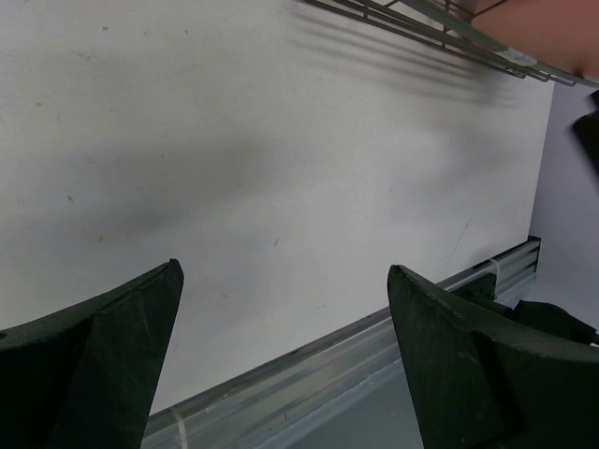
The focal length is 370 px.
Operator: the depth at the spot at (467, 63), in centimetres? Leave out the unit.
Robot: 41.4
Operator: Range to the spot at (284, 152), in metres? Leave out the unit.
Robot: 0.287
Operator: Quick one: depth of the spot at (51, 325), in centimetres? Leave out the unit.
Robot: 8.3
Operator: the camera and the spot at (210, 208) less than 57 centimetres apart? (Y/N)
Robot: Y
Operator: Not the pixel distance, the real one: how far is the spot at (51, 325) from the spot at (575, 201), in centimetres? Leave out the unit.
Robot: 76.8
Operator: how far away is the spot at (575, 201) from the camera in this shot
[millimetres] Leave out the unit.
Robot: 628
